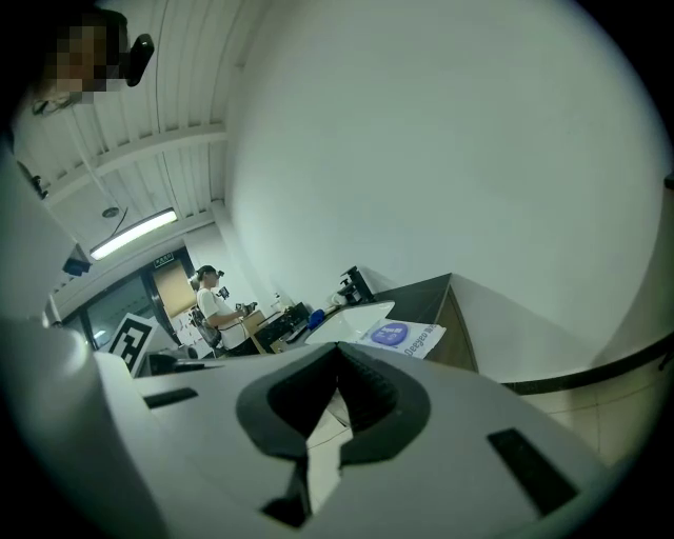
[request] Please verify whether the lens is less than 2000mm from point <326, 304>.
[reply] yes
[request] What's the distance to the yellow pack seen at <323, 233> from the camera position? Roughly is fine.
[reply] This image doesn't seem to have a yellow pack in it.
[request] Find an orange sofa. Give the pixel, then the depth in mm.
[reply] The camera can't see the orange sofa from here.
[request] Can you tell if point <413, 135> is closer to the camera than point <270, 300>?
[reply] yes
